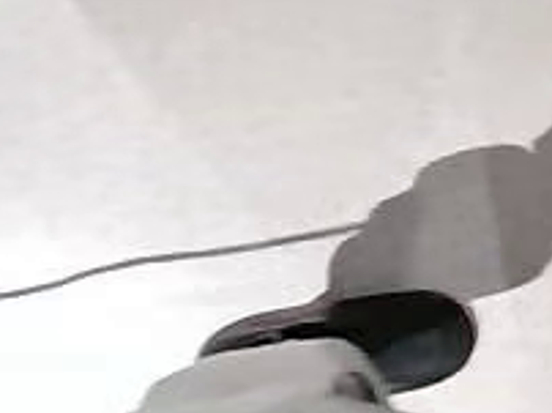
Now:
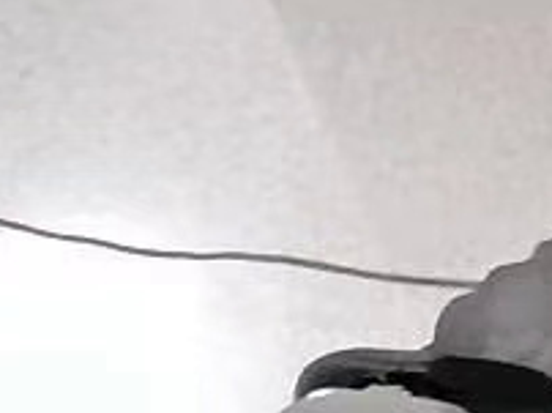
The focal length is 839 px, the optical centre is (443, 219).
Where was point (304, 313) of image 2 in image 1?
[185, 300]
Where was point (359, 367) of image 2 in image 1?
[250, 333]
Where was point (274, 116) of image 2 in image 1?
[104, 112]
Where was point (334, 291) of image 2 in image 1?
[212, 271]
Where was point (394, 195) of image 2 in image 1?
[248, 162]
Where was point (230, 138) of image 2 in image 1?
[64, 145]
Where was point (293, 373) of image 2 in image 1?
[190, 360]
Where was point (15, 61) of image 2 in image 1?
out of view
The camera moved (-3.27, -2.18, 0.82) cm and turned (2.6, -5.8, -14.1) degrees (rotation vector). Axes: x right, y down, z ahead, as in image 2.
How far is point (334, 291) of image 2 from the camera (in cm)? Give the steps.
Same point in image 1: (212, 271)
Lens distortion: small
Without the rotation = (212, 271) rotated by (-2.6, 5.8, 14.1) degrees = (290, 261)
Disparity in x = 290 - 334 = -44 px
Pixels from centre = 290 - 443 = -153 px
Depth = (focal length × move right - pixels from centre × move ahead) / disparity = (839 × (-3.27) - (-153) × 0.82) / (-44) = (-2743.53 - (-125.46)) / (-44) = -2618.07 / (-44) = 59.5 cm
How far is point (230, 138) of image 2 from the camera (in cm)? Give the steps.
Same point in image 1: (64, 145)
Lens distortion: too large to triangulate
Depth ≈ 62.9 cm
